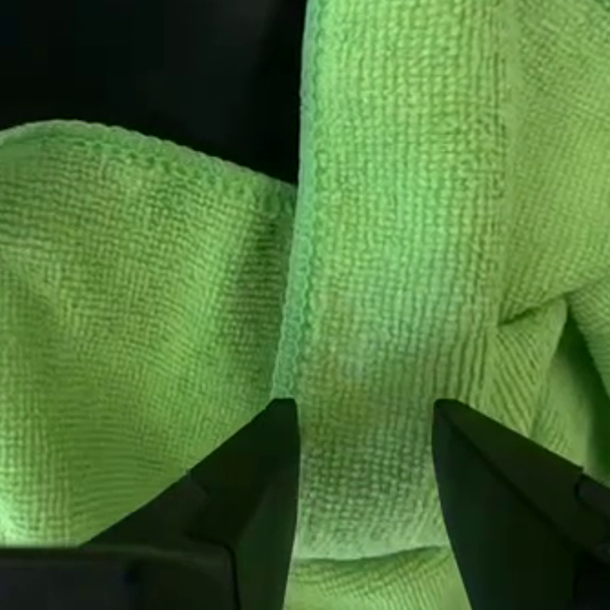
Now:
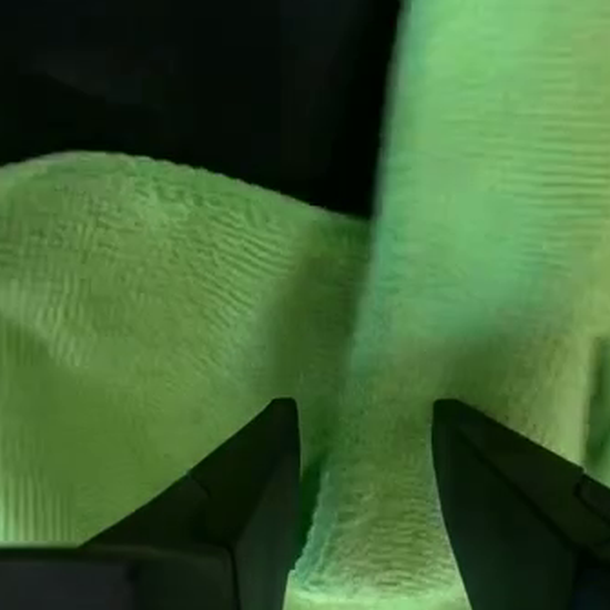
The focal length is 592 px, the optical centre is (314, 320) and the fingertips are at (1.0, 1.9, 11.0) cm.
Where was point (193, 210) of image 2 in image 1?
[164, 178]
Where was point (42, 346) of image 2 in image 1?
[46, 306]
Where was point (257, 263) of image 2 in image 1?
[224, 228]
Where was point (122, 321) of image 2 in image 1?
[113, 285]
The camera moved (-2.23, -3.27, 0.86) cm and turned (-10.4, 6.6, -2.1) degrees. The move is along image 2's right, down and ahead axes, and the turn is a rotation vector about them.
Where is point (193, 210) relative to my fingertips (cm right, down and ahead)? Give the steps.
In image 1: (164, 178)
Lens distortion: small
Without the rotation = (164, 178) rotated by (10.4, -6.6, 2.1) degrees = (84, 42)
Disparity in y = 42 - 210 = -168 px
Pixels from centre = 42 - 320 = -278 px
Depth = (focal length * move down - pixels from centre * move ahead) / disparity = (592 * (-3.27) - (-278) * 0.86) / (-168) = (-1935.84 - (-239.08)) / (-168) = -1696.76 / (-168) = 10.1 cm
Right of the camera = (x - centre x) * depth / focal length = (193 - 314) * 10.1 / 592 = -2.1 cm
Down from the camera = (y - centre y) * depth / focal length = (210 - 320) * 10.1 / 592 = -1.9 cm
Offset = (right, down, depth) - fingertips = (-2.1, -1.9, 10.1) - (1.0, 1.9, 11.0) = (-3.1, -3.8, -0.9) cm
If I closed now, would that point be between the fingertips? no
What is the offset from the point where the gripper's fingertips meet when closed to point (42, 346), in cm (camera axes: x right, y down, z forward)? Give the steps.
In image 1: (46, 306)
Lens distortion: small
Without the rotation = (46, 306) rotated by (10.4, -6.6, 2.1) degrees = (-46, 180)
Disparity in y = 180 - 346 = -166 px
Pixels from centre = 180 - 320 = -140 px
Depth = (focal length * move down - pixels from centre * move ahead) / disparity = (592 * (-3.27) - (-140) * 0.86) / (-166) = (-1935.84 - (-120.4)) / (-166) = -1815.44 / (-166) = 10.9 cm
Right of the camera = (x - centre x) * depth / focal length = (42 - 314) * 10.9 / 592 = -5.0 cm
Down from the camera = (y - centre y) * depth / focal length = (346 - 320) * 10.9 / 592 = 0.5 cm
Offset = (right, down, depth) - fingertips = (-5.0, 0.5, 10.9) - (1.0, 1.9, 11.0) = (-6.0, -1.4, -0.1) cm
If I closed now, would that point be between the fingertips? no
